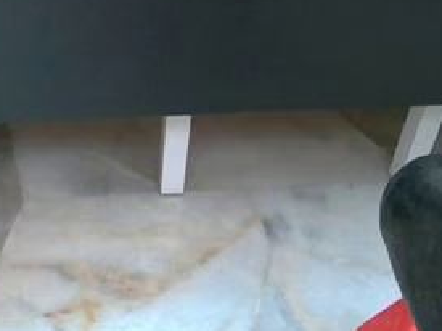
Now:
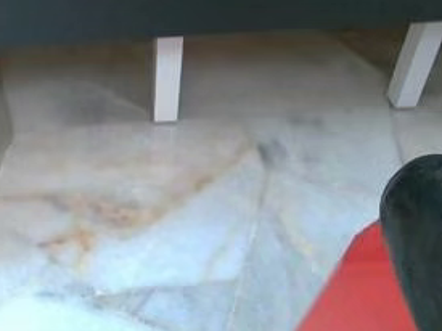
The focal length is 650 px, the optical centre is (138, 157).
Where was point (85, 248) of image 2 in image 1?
[91, 319]
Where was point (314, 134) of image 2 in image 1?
[318, 209]
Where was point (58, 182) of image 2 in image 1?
[65, 252]
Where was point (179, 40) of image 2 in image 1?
[187, 117]
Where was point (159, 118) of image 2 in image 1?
[166, 190]
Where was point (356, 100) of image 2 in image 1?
[359, 177]
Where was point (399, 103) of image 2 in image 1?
hidden
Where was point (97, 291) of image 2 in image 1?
out of view
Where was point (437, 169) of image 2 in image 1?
on the gripper
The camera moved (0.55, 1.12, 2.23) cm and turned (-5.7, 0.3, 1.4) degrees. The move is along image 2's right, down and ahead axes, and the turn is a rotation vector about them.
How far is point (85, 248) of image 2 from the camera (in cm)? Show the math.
Match in image 1: (91, 319)
Lens distortion: small
With the camera's turn undone = (91, 319) rotated by (5.7, -0.3, -1.4) degrees = (92, 253)
Shift in x = 92 - 85 = 7 px, too small to triangulate
Estimated depth: about 86.2 cm
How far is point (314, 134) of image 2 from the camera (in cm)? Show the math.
Match in image 1: (318, 209)
Lens distortion: small
With the camera's turn undone = (318, 209) rotated by (5.7, -0.3, -1.4) degrees = (314, 140)
Shift in y = 140 - 134 = 6 px, too small to triangulate
Estimated depth: about 104.1 cm
